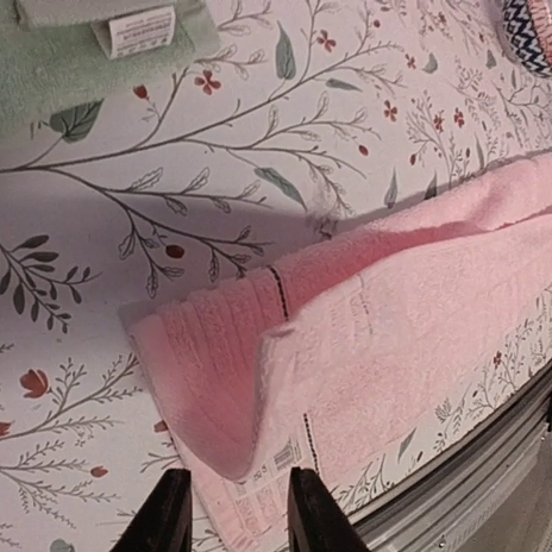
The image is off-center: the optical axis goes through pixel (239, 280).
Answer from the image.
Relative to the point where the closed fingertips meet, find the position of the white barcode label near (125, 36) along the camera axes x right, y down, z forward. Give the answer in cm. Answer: (-4.2, -14.2, 3.4)
